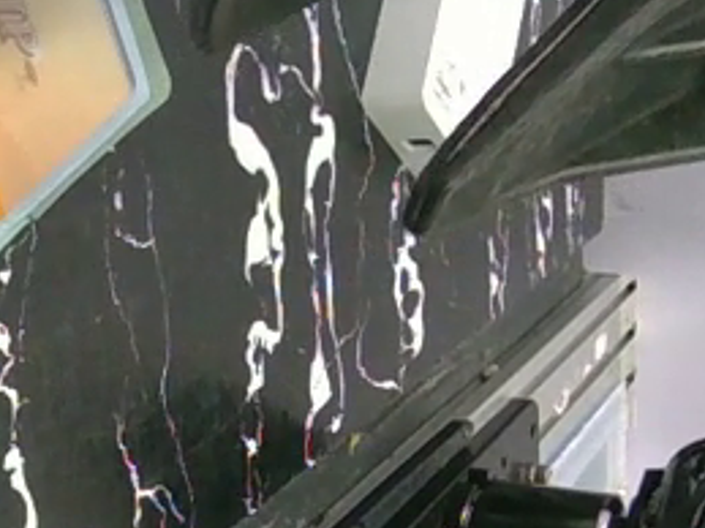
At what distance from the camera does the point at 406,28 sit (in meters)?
0.409

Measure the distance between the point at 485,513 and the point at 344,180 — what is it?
0.488 feet

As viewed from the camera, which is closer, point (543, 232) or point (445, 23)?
point (445, 23)

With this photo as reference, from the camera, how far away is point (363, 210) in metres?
0.410

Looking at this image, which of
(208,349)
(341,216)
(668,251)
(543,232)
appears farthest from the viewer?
(668,251)

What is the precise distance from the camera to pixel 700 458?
1.510ft

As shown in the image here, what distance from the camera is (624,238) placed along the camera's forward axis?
2.407 ft

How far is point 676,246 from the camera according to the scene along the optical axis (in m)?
0.723

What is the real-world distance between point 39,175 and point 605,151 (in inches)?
4.45

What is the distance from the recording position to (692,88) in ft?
0.695

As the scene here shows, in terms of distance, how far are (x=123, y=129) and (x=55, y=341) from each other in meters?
0.054

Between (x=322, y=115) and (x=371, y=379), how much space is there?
9.8 centimetres

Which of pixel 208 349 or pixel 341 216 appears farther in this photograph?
pixel 341 216

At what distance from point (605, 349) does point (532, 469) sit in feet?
0.522

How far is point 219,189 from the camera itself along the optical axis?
1.067 feet

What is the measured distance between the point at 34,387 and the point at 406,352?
21.4cm

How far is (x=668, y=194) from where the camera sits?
2.353ft

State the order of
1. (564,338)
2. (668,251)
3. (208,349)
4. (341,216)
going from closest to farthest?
(208,349)
(341,216)
(564,338)
(668,251)

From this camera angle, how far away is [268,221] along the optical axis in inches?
13.85

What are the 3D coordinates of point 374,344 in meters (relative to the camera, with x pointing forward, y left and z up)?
(0.425, -0.007, -0.029)

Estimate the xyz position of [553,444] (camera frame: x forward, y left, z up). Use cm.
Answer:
(62.3, -10.1, -9.4)

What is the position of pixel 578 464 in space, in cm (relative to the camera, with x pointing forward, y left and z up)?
(66.9, -12.2, -11.1)
